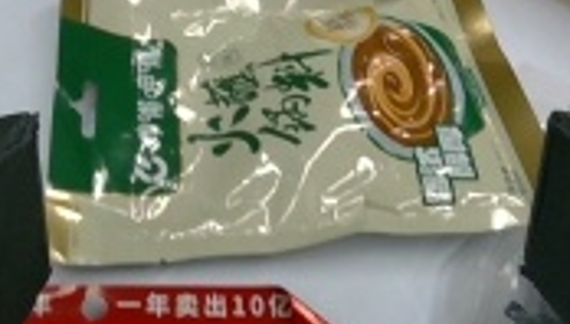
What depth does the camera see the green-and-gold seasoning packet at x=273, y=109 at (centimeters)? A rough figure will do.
27 cm
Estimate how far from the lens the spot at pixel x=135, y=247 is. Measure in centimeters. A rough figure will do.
24 cm
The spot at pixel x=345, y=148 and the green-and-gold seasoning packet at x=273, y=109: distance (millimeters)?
32 mm
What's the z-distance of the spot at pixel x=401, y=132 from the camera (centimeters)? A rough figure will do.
27 cm
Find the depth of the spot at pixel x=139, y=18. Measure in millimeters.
299 mm
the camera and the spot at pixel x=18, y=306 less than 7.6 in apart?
yes
